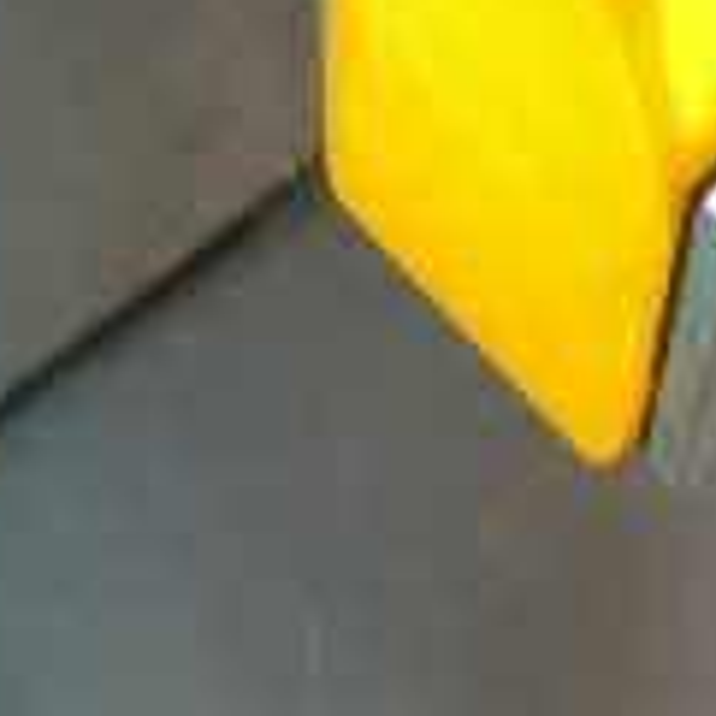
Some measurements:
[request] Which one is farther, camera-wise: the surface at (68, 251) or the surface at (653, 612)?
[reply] It would be the surface at (68, 251).
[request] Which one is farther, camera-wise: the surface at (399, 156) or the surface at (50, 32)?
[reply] It would be the surface at (50, 32).
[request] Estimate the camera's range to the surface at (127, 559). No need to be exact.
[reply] Close to 22cm.
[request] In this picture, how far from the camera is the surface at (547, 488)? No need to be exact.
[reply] Estimated at 22cm.
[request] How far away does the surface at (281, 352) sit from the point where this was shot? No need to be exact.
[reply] Maybe 25cm.
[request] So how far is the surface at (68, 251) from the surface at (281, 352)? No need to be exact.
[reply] That's roughly 6cm.
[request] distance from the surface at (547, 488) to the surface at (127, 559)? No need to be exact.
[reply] It comes to 10cm.
